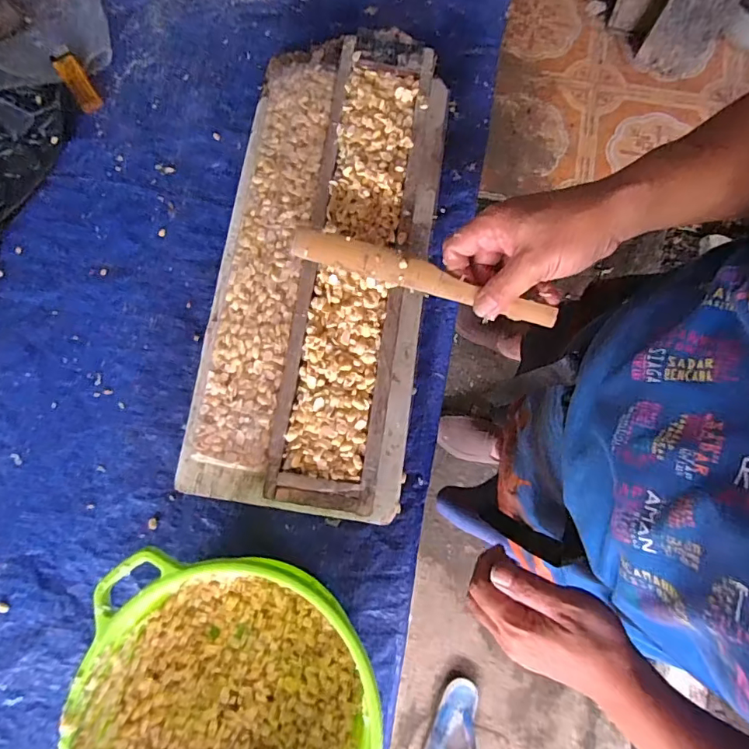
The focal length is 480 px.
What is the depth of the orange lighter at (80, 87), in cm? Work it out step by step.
Edge pixels: (60, 54), (95, 113)
Actual span ≈ 7.3 cm
Apparent span = √((95 − 60)² + (113 − 54)²) = 69 px
Distance = focal length × actual span ÷ apparent span = 480 × 7.3 ÷ 69 = 50.8 cm
